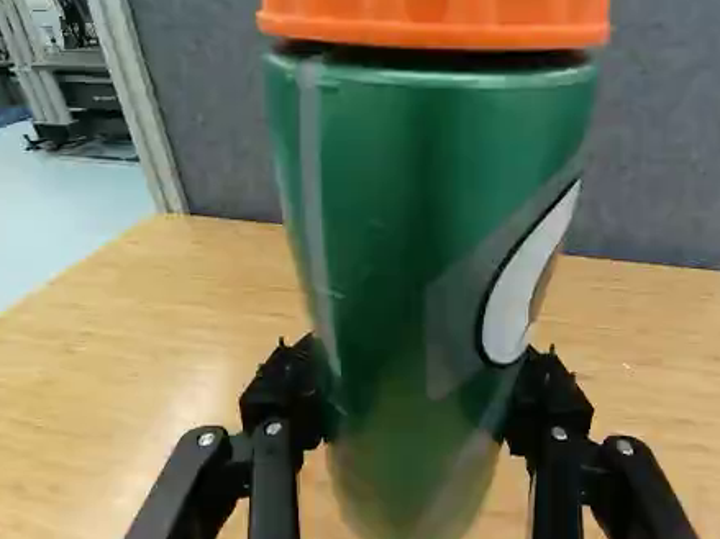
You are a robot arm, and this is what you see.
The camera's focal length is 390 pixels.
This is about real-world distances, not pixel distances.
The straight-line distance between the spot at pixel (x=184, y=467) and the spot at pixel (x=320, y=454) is 0.207 meters.
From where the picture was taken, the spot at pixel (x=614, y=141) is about 0.439 meters away.
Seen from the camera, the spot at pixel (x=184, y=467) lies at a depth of 0.118 meters.
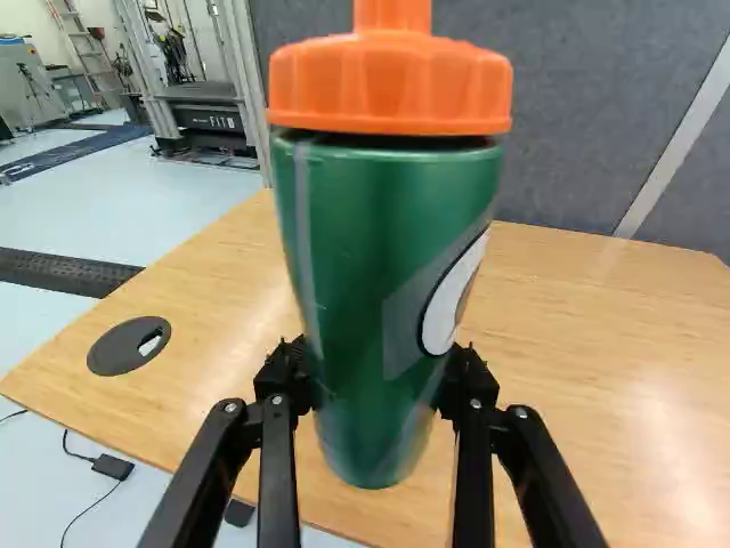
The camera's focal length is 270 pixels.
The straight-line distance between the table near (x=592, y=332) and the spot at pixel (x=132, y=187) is 3.220 meters.
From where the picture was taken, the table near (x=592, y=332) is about 0.382 meters away.
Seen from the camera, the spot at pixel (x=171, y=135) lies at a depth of 2.557 meters.
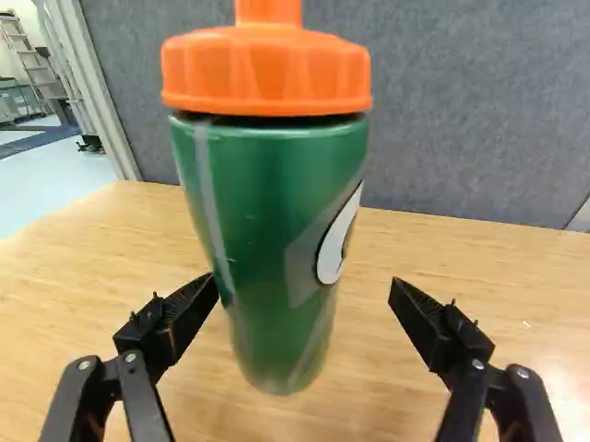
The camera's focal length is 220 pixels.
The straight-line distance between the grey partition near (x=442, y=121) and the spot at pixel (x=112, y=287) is 0.472 meters.
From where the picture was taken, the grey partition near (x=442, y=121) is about 0.317 meters away.
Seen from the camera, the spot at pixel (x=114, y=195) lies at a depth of 0.396 meters.
